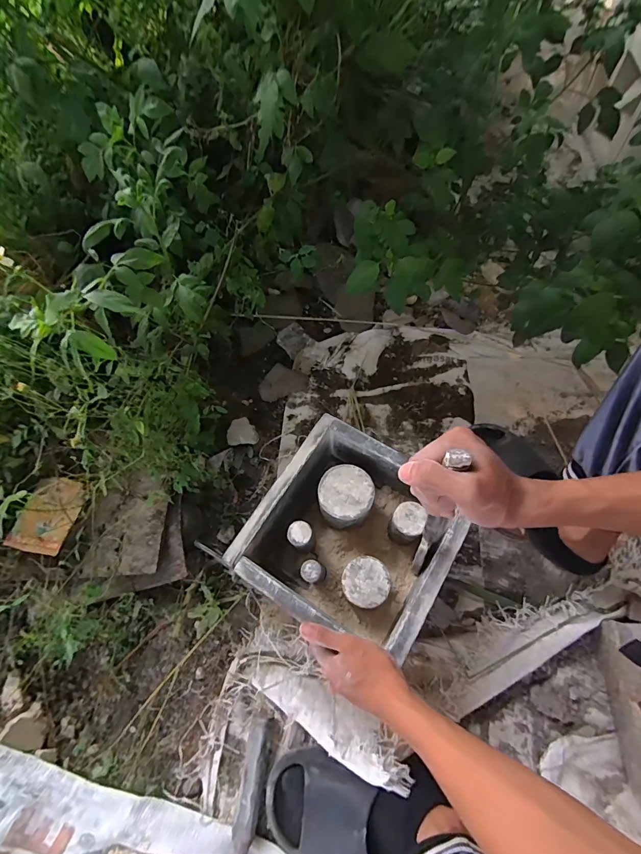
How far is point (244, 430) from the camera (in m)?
0.688
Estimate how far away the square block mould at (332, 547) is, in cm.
54.6
